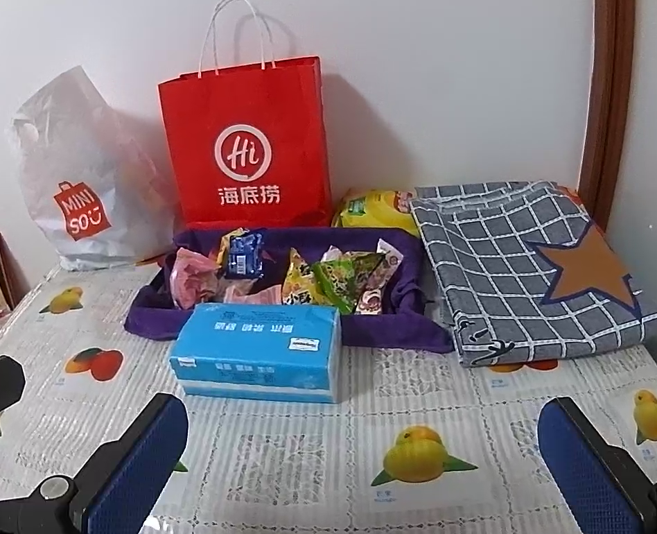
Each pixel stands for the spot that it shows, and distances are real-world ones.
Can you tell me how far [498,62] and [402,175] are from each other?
0.253 m

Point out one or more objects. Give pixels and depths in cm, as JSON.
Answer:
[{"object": "purple cloth tray", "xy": [147, 316], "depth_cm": 47.4}, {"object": "blue tissue pack", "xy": [262, 351], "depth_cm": 37.3}, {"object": "white Miniso plastic bag", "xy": [78, 181], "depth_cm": 55.0}, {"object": "yellow snack bag", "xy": [373, 209], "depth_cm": 64.0}, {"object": "folded grey checked cloth", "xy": [529, 264], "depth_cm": 51.6}, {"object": "red paper bag", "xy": [248, 153], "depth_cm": 57.9}]

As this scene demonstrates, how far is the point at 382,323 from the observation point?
0.437 meters

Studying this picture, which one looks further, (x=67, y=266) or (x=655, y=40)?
(x=67, y=266)

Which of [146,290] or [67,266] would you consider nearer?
[146,290]

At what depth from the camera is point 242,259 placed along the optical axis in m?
0.511

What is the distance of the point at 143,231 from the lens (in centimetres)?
62.6

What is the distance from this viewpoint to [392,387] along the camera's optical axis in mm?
399

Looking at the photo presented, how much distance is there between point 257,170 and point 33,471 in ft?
1.558

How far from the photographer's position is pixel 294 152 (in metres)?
0.570

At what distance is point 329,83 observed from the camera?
63.1 centimetres

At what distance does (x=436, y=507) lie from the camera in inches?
11.09

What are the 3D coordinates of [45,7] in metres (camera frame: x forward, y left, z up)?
(0.544, 0.527, 0.470)

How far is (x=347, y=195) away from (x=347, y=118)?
0.124 metres

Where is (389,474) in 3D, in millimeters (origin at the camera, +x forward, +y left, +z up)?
(314, -47, -167)

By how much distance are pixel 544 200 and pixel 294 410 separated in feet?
1.510

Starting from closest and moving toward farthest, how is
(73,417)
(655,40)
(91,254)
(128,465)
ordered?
(128,465), (73,417), (655,40), (91,254)

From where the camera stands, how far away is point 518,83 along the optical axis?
23.84 inches
